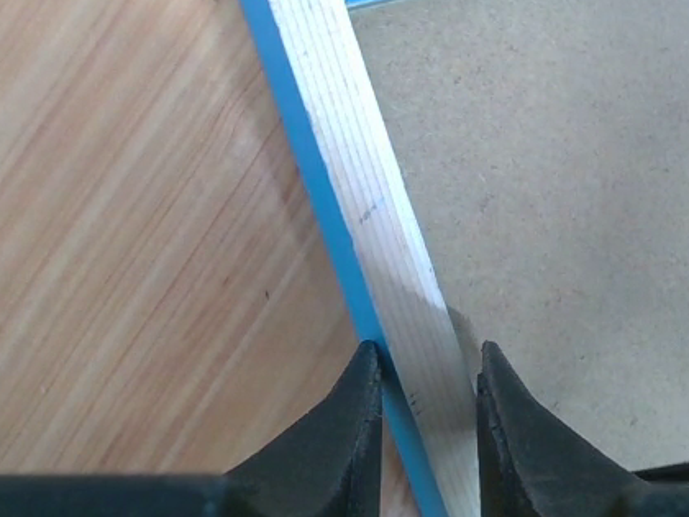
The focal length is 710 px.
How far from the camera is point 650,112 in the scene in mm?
166

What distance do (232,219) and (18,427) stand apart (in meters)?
0.055

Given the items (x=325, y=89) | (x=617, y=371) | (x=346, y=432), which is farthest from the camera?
(x=617, y=371)

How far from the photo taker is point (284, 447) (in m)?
0.092

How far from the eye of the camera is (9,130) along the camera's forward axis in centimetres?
13.9

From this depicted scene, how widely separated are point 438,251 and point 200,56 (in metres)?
0.063

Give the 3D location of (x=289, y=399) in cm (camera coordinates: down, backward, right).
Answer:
(3.0, -15.2, -1.1)

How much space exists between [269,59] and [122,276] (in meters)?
0.051

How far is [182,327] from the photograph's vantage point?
147 mm

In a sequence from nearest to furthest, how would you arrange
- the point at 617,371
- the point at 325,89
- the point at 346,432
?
the point at 346,432 < the point at 325,89 < the point at 617,371

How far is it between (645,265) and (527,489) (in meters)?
0.108

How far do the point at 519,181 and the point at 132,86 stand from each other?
0.083 meters

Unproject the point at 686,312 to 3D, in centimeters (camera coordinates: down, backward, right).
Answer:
(1.4, -16.8, 8.6)

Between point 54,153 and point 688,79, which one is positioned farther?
point 688,79

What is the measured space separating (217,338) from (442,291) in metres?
0.047

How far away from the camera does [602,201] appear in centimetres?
16.2

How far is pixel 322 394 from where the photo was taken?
0.154 metres

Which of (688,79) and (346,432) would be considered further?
(688,79)

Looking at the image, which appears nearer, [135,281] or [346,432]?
[346,432]

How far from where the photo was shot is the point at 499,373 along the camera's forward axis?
0.122 meters

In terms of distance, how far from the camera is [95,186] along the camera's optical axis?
0.143 meters

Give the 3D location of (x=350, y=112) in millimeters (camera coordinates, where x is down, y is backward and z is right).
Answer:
(-28, -137, 2)

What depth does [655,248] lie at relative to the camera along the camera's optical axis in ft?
0.544
